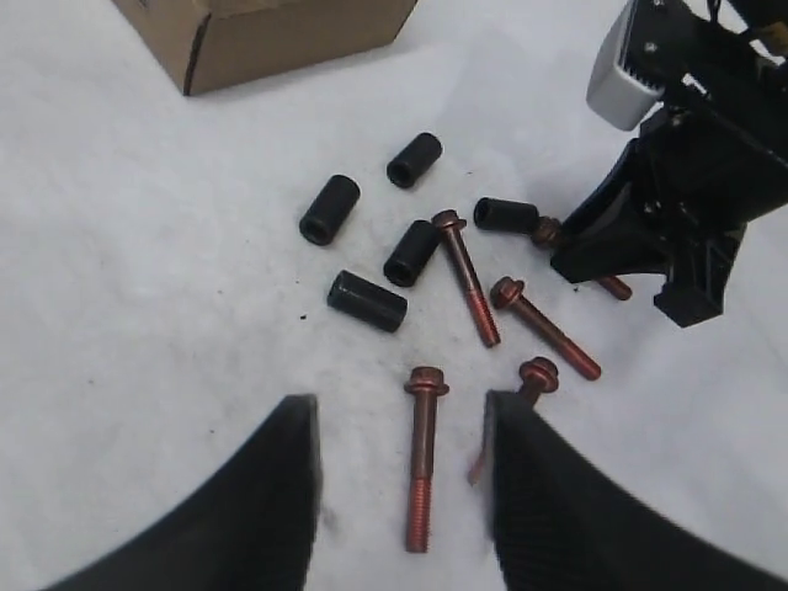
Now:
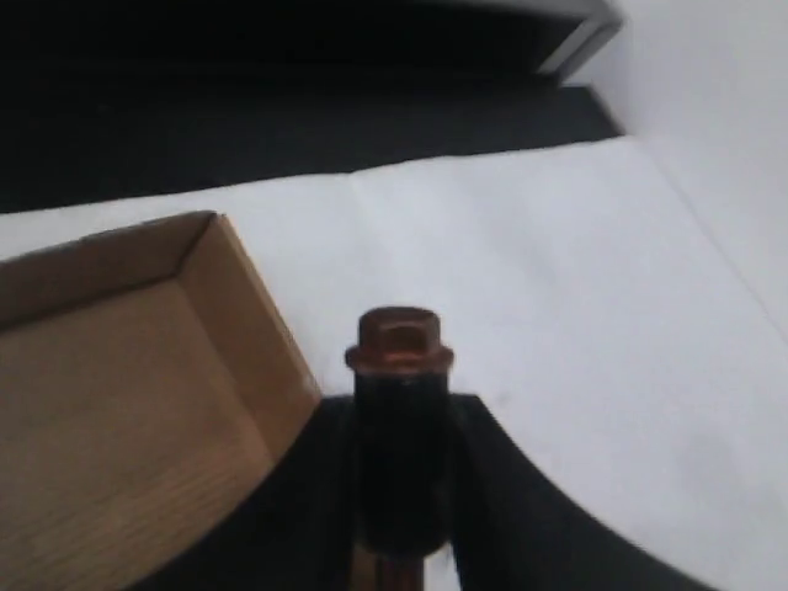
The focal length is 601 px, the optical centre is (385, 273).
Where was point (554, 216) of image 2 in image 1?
out of view
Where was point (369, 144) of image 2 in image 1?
out of view
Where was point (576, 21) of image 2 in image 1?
out of view
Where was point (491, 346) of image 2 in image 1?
out of view
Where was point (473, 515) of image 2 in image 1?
on the gripper
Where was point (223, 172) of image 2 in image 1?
out of view
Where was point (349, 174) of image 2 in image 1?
out of view
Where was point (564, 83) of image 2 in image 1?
out of view
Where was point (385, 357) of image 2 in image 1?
moved
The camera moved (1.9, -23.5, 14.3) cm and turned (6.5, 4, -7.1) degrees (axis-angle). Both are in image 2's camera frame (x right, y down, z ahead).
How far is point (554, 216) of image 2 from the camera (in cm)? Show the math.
Match in image 1: out of view, so can't triangulate
Estimated depth ≈ 49.5 cm
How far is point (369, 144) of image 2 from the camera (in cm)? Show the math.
Match in image 1: out of view, so can't triangulate
Estimated depth ≈ 41.2 cm
